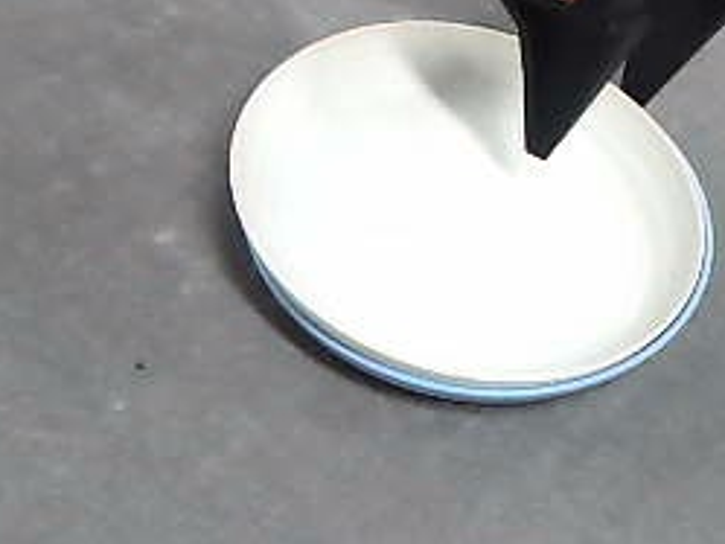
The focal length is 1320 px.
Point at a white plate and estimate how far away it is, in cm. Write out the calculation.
Position in the image: (464, 266)
Edge pixels: (249, 106), (679, 326)
Size in pixels = sqrt((679 - 249)^2 + (326 - 106)^2) = 483 px
Actual size: about 20.2 cm
Depth = focal length * actual size / size in pixels = 1320 * 20.2 / 483 = 55.2 cm
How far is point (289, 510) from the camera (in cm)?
48.9
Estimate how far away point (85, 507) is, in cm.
48.4
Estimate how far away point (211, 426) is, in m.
0.51
